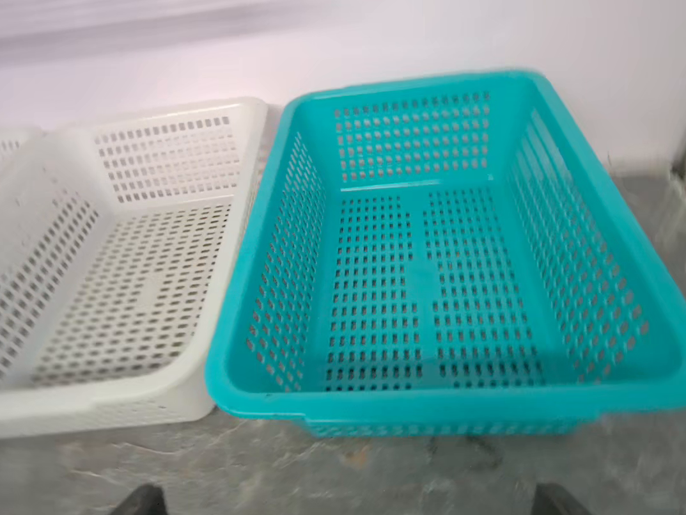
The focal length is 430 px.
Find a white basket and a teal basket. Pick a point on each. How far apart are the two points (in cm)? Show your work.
White basket: at (45, 327), depth ≈ 41.2 cm
Teal basket: at (454, 292), depth ≈ 38.2 cm
Gap in the image plane ≈ 38.6 cm
Depth gap = 41.2 - 38.2 = 3.0 cm
Distance = sqrt(gap in the image plane^2 + depth gap^2) = sqrt(38.6^2 + 3.0^2) = 38.7 cm
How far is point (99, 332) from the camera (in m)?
0.403
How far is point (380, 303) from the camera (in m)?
0.379
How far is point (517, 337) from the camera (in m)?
0.344
